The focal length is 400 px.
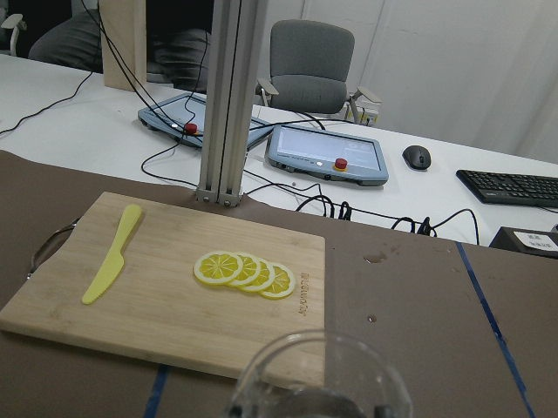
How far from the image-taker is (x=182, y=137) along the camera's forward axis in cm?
94.9

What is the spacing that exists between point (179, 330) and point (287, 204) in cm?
46.8

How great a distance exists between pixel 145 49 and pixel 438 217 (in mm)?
953

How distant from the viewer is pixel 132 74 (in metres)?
1.166

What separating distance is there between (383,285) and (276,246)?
0.511ft

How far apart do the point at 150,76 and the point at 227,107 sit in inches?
38.21

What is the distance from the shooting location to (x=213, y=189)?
1.999ft

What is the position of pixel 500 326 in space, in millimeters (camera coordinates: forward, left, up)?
(532, -292, -158)

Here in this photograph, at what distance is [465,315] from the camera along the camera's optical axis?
53.6cm

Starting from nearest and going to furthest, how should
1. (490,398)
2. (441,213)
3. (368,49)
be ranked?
1. (490,398)
2. (441,213)
3. (368,49)

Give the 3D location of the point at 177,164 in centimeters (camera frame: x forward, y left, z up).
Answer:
(90.4, 23.0, 9.8)

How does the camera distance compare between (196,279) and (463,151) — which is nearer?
(196,279)

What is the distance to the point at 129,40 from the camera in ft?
3.665

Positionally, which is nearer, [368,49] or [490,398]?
[490,398]

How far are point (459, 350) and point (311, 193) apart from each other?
48.0 cm

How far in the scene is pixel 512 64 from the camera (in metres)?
2.336

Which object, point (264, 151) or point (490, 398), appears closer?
point (490, 398)

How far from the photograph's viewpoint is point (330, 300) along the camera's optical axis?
1.686ft

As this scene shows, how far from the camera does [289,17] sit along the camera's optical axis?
2257mm

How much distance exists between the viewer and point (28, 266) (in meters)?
0.471

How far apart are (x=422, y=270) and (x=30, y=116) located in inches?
37.03

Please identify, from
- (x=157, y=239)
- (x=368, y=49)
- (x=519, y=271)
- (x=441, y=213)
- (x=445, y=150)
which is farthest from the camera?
(x=368, y=49)

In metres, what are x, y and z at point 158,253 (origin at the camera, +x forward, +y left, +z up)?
(0.500, 0.151, -0.057)
